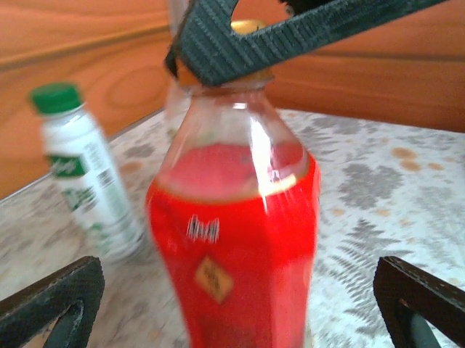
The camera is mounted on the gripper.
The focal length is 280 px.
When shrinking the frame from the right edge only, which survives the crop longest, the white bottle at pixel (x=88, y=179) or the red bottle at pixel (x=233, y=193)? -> the white bottle
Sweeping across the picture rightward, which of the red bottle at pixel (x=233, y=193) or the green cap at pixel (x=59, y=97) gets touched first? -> the green cap
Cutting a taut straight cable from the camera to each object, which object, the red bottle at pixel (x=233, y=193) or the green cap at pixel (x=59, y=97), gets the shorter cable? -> the red bottle
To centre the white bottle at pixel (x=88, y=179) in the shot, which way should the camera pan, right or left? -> left
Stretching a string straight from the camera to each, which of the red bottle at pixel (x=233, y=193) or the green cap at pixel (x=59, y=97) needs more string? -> the green cap
